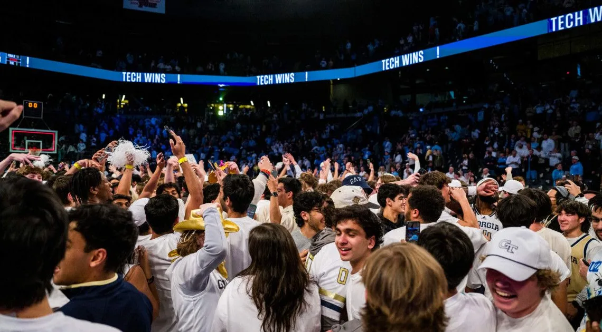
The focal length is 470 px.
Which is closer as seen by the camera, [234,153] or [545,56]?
[545,56]

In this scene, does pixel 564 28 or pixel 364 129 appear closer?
pixel 564 28

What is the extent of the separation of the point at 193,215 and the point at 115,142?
10.7ft

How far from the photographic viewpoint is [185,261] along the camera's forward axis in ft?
9.64

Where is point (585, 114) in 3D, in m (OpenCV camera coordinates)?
(9.60, -1.73, 15.78)

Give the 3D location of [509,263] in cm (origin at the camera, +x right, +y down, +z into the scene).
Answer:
(90, 42, 202)

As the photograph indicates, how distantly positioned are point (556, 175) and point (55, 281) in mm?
14576

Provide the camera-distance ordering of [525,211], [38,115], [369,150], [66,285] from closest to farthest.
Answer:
[66,285], [525,211], [38,115], [369,150]

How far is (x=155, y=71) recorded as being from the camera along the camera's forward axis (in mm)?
29438

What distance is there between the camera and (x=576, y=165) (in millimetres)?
13570

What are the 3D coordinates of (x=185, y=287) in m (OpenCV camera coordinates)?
(-0.74, 0.78, 3.01)

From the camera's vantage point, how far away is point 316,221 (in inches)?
168

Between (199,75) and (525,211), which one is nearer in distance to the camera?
(525,211)

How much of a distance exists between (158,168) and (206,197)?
0.64 meters

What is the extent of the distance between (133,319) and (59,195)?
252 centimetres

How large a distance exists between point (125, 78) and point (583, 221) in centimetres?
2806

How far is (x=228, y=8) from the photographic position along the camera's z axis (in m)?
31.5

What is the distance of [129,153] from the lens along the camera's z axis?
555cm

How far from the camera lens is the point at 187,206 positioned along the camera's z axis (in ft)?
14.3

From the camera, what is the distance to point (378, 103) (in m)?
27.0

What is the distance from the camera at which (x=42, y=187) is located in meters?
1.47

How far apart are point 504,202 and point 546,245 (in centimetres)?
178

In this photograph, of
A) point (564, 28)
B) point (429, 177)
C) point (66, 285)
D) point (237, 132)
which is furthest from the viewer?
point (237, 132)
